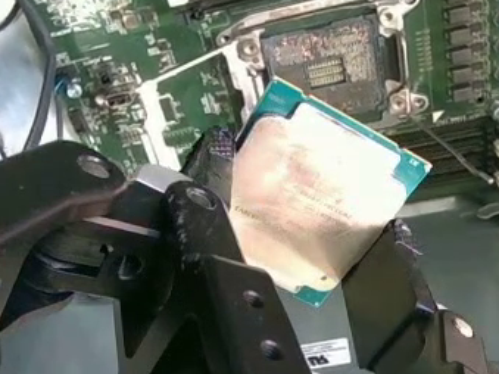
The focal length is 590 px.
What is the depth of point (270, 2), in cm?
28.7
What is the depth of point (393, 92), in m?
0.309
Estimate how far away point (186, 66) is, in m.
0.306
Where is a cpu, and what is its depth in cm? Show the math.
Location: (309, 205)
Endpoints: (235, 154), (377, 237)
Span in pixels = sqrt((377 - 235)**2 + (237 - 154)**2) = 164 px
Physical span ~ 4.2 cm
Depth = focal length * physical span / span in pixels = 590 * 4.2 / 164 = 15.1 cm
